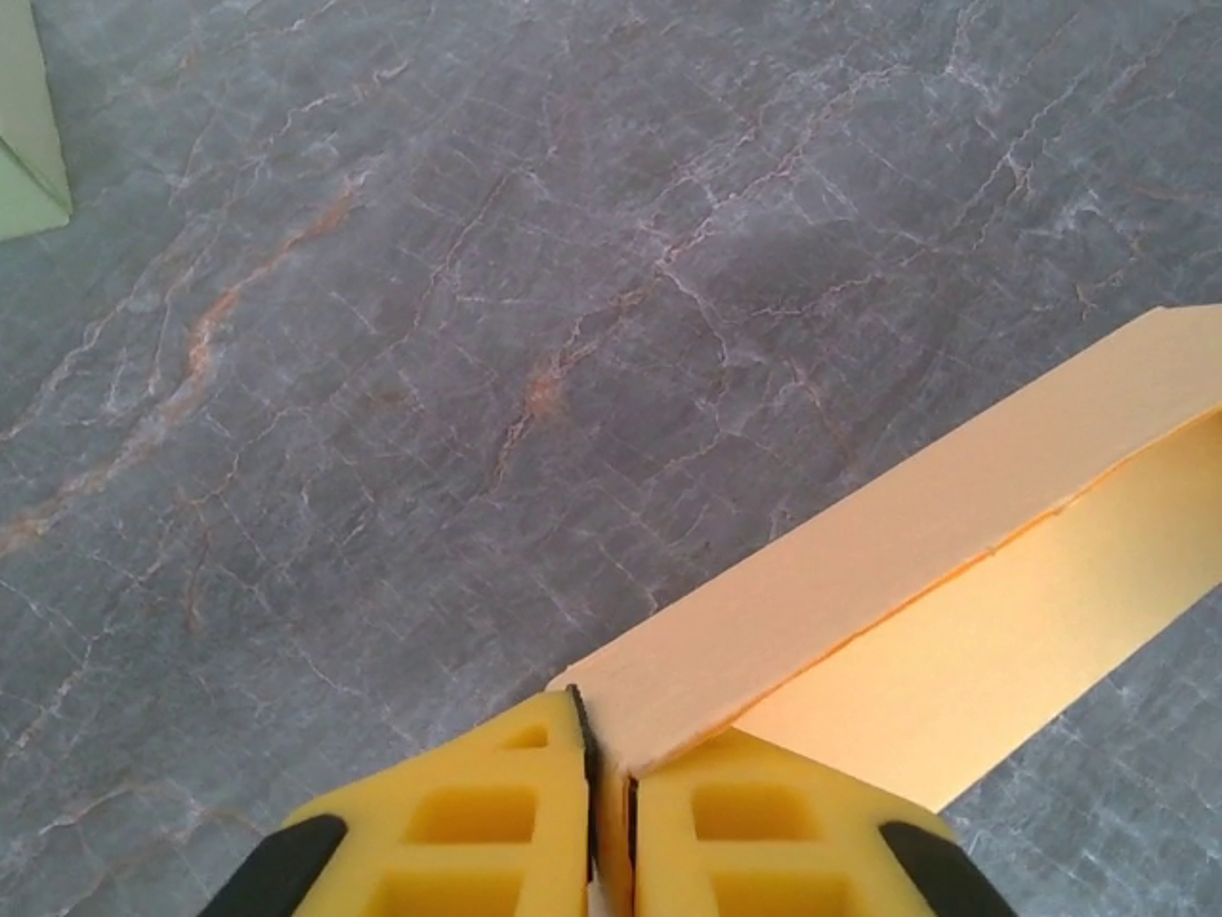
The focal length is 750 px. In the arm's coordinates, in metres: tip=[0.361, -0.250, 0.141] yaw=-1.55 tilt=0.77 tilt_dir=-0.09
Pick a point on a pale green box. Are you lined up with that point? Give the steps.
Pale green box: at (35, 201)
Where the gripper would land, going straight down: (574, 720)
Offset right in the image ≈ -0.178 m
Offset up in the image ≈ 0.164 m
Image right, in the arm's axes = (cos(yaw), sin(yaw)) = (cos(-1.55), sin(-1.55)) = (0.021, -1.000)
Image up, in the arm's axes = (-sin(yaw), cos(yaw)) = (1.000, 0.021)
Move = offset right × image right + offset up × image up = -0.178 × (0.021, -1.000) + 0.164 × (1.000, 0.021) = (0.160, 0.181) m
Goal = tip + move = (0.361, -0.250) + (0.160, 0.181) = (0.521, -0.069) m
Length of the move = √(0.160² + 0.181²) = 0.242 m
Lined up (within 0.02 m)? 0.242 ≥ 0.02, so no
